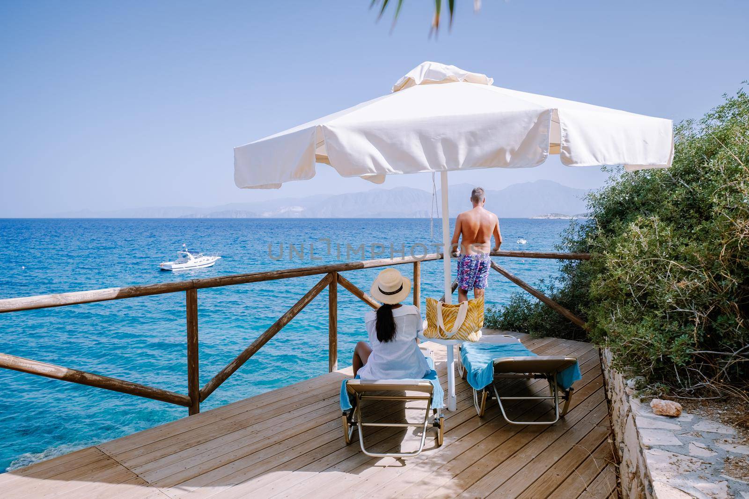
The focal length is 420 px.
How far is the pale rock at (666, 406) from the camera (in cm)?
196.0
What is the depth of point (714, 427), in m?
1.849
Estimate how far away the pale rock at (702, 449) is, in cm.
167.3
